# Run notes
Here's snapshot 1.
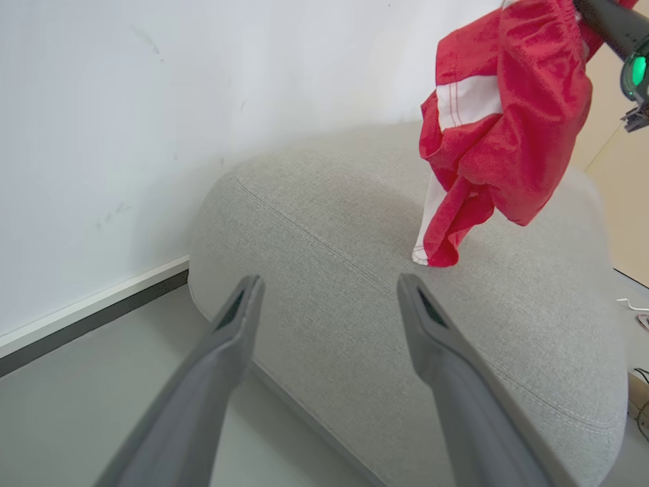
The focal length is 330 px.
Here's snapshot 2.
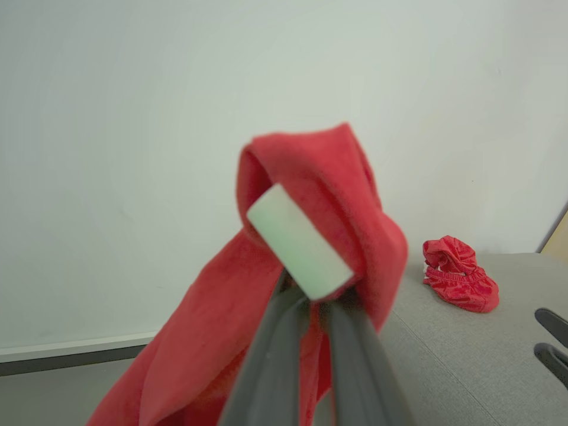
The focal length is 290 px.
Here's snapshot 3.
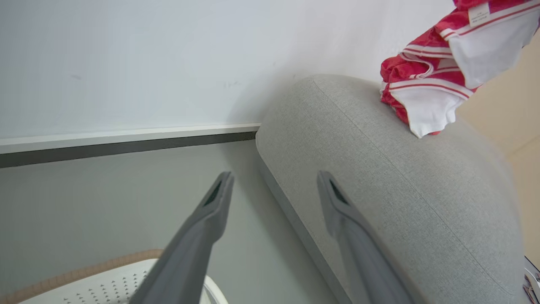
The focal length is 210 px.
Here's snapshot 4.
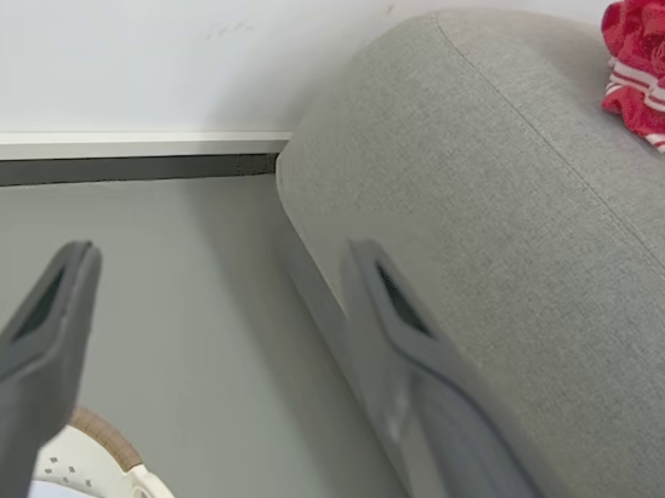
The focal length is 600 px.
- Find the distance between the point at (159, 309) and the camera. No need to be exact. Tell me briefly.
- Somewhere near 23 inches.
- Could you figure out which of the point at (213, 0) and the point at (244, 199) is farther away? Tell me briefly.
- The point at (244, 199) lies farther out.
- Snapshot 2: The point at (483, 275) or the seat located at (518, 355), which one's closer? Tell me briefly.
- The seat located at (518, 355), I think.
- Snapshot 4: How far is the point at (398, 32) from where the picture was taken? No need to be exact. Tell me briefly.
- 21 inches, roughly.
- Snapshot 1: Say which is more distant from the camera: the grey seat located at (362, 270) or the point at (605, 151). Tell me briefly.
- The point at (605, 151), I'd say.
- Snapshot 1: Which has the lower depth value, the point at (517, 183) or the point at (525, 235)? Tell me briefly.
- That's the point at (517, 183).
